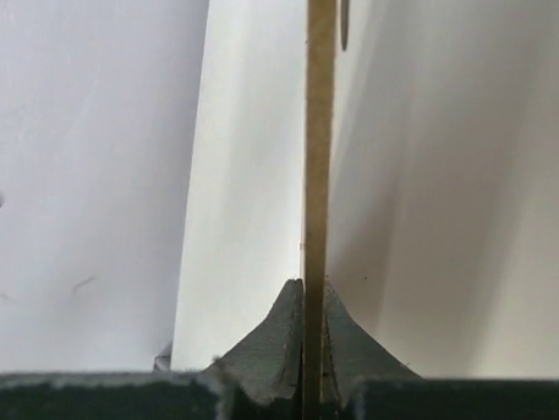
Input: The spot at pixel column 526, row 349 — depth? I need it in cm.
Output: 26.6 cm
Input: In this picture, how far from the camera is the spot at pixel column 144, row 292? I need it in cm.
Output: 73.2 cm
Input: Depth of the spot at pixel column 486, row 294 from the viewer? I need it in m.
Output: 0.291 m
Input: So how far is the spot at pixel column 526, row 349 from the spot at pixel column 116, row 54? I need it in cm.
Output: 60.4 cm
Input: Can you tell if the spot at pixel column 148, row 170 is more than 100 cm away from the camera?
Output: Nope
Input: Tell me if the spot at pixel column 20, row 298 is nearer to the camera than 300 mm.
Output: Nope
